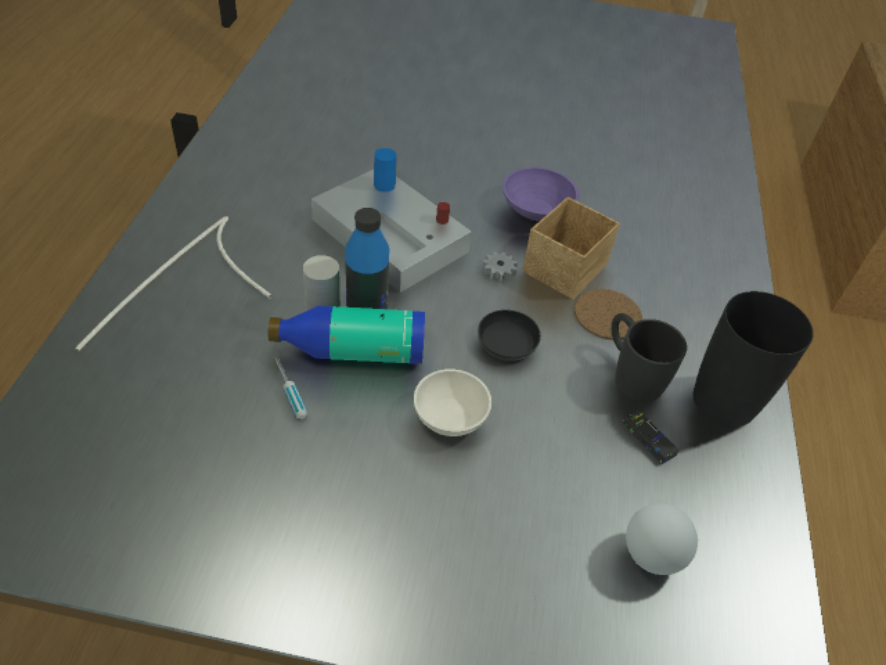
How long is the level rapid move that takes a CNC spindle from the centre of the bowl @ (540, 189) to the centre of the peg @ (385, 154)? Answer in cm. roughly 23 cm
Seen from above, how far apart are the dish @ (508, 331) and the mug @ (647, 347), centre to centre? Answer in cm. roughly 17 cm
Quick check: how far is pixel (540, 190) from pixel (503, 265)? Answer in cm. roughly 19 cm
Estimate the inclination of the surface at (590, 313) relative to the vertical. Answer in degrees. roughly 90°
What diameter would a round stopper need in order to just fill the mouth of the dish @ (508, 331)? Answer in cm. roughly 8 cm
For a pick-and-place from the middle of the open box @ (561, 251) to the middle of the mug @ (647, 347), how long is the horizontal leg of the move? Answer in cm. roughly 22 cm
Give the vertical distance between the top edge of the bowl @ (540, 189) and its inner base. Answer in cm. roughly 4 cm
